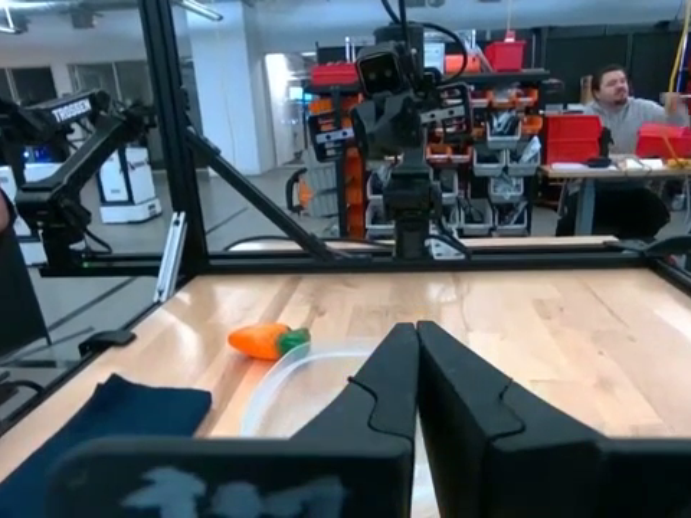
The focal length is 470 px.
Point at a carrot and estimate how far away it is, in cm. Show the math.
Position in the image: (265, 340)
Edge pixels: (269, 323), (269, 359)
Apparent span = 359 - 323 = 36 px
Physical span ≈ 4.0 cm
Distance from the camera = focal length * physical span / apparent span = 470 * 4.0 / 36 = 52.2 cm
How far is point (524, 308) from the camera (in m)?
0.632
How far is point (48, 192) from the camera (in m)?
0.742
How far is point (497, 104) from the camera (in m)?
2.410
